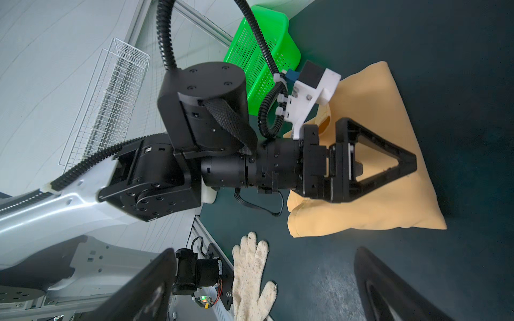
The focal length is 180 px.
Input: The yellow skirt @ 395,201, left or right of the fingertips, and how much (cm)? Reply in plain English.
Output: The off-center distance of the yellow skirt @ 395,201 from the gripper centerline is 16.0 centimetres right.
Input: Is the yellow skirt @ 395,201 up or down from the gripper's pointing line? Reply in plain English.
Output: In the tool frame, pointing straight at the yellow skirt @ 395,201 requires the gripper to move down.
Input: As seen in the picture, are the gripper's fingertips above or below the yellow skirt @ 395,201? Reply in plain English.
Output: In the picture, the gripper's fingertips are below the yellow skirt @ 395,201.
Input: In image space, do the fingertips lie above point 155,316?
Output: Yes.
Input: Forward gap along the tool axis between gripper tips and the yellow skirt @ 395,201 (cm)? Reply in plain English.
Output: The gripper's remaining advance to be level with the yellow skirt @ 395,201 is 10.6 centimetres.
